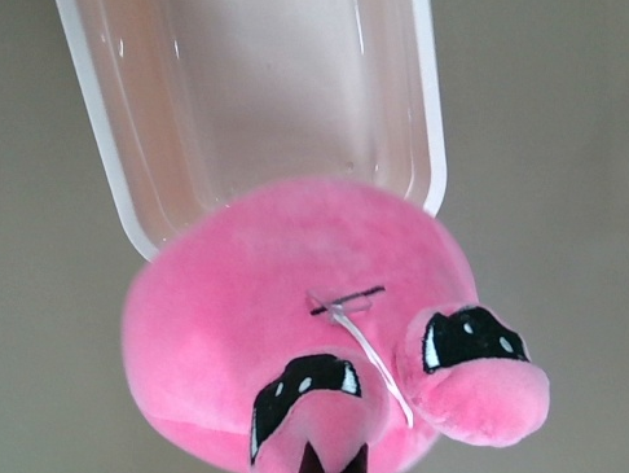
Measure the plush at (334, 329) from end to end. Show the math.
Physical span ≈ 15.1 cm
Opposite edges: (129, 385), (475, 291)
Apparent span = √((475 − 129)² + (385 − 291)²) = 359 px
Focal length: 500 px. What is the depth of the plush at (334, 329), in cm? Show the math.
Distance from the camera = focal length × physical span / apparent span = 500 × 15.1 / 359 = 21.0 cm
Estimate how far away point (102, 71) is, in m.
0.327
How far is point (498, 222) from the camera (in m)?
0.531
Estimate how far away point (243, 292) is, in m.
0.207
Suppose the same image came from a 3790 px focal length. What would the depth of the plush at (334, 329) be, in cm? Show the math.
Distance from the camera = focal length × physical span / apparent span = 3790 × 15.1 / 359 = 159.4 cm
